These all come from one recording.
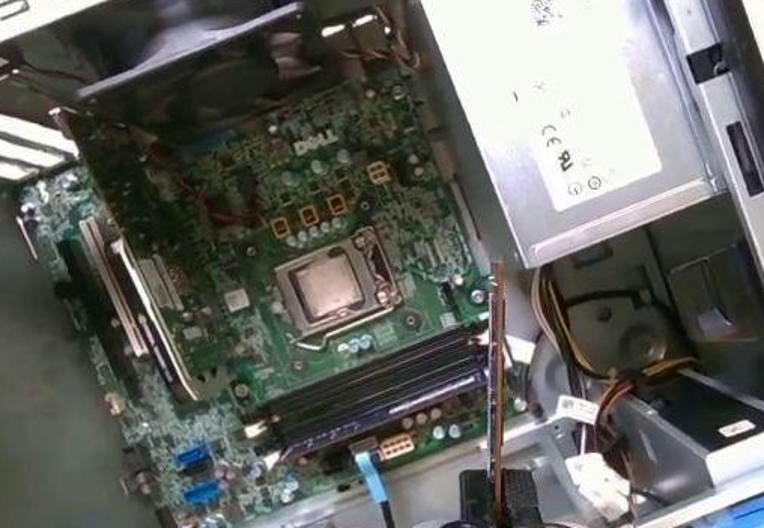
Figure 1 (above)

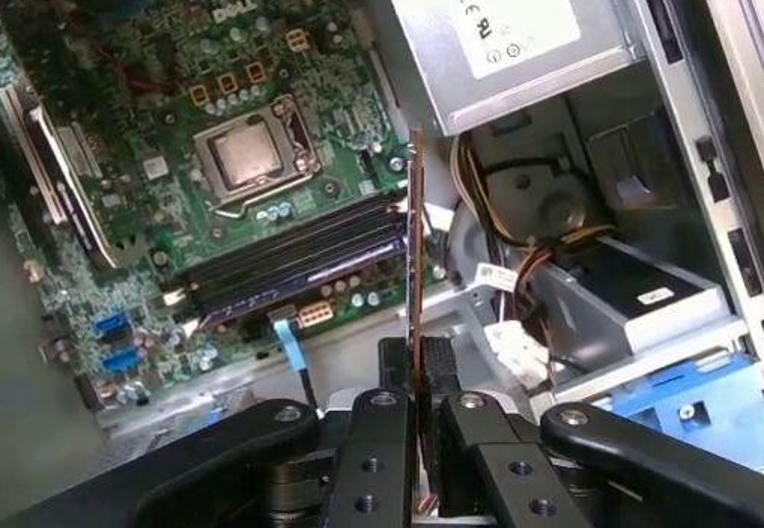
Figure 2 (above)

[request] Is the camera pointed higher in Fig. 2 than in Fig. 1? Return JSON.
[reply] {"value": "no"}
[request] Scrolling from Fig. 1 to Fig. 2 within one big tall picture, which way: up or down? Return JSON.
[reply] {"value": "down"}
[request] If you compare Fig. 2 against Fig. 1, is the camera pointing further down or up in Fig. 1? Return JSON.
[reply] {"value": "up"}
